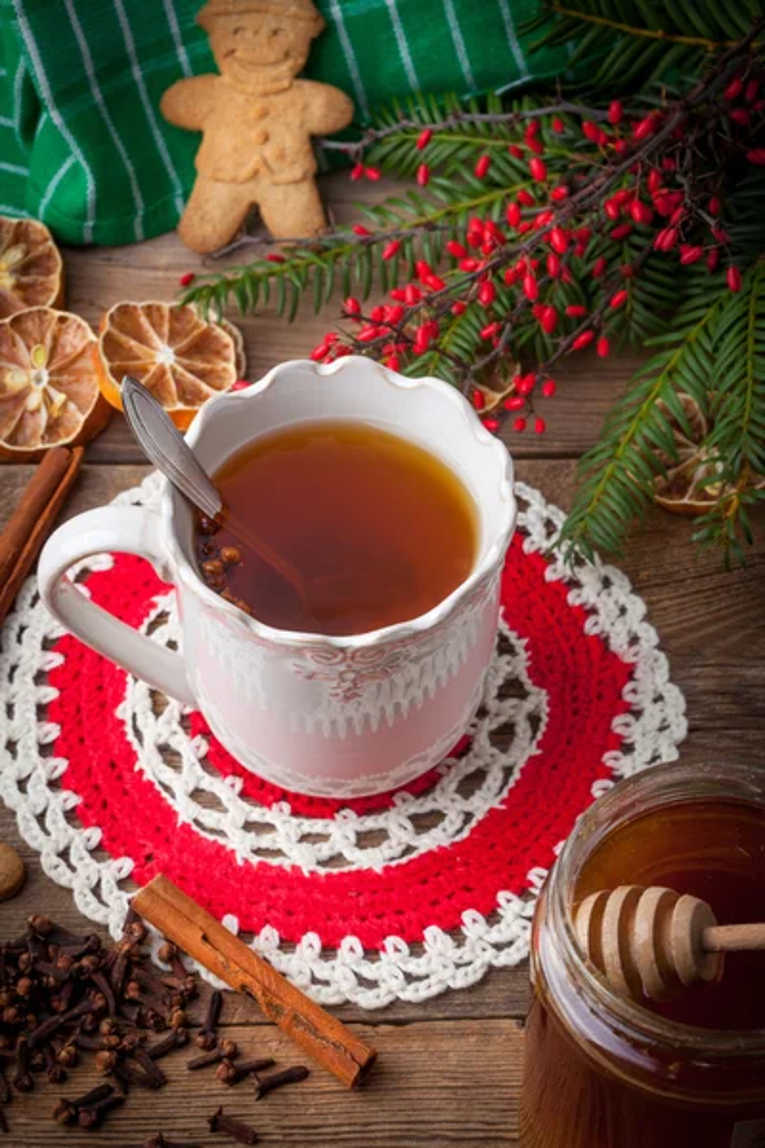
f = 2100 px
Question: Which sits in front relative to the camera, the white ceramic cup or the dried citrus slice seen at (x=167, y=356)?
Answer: the white ceramic cup

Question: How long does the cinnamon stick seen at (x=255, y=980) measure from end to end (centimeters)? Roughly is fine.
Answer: about 8 cm

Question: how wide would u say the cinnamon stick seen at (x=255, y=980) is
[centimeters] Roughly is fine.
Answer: about 1 cm

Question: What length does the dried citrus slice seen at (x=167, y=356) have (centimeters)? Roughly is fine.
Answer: about 5 cm

